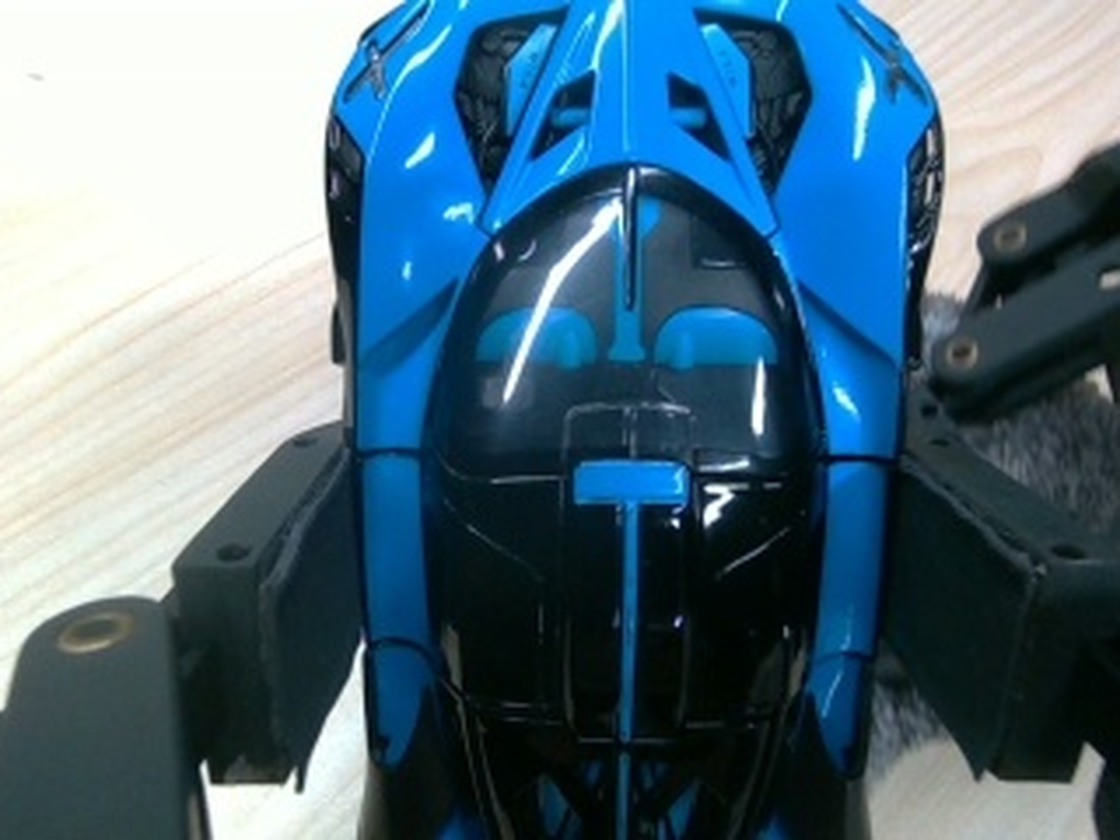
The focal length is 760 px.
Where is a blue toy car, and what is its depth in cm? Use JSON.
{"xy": [635, 176], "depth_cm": 7.5}
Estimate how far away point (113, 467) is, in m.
0.194
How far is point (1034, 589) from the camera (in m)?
0.058
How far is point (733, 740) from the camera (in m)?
0.074
